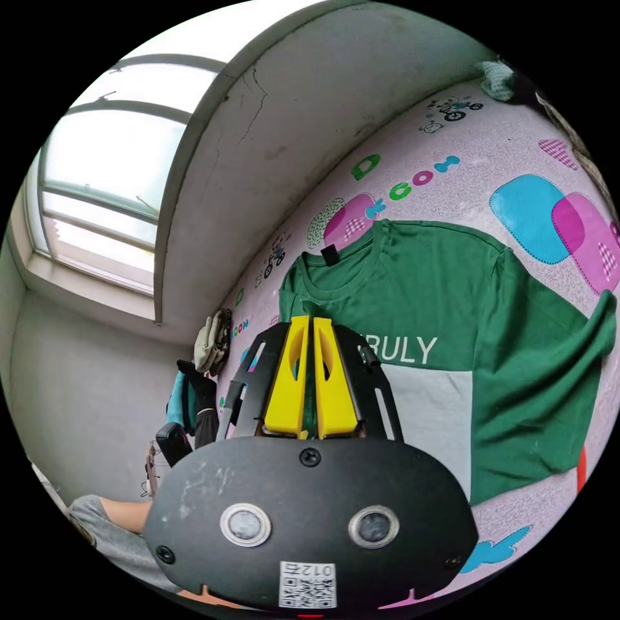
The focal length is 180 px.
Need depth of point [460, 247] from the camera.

The depth is 151 mm.

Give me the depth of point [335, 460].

42 mm.

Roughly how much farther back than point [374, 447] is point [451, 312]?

by 106 mm

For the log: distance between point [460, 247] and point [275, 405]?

About 225 mm.

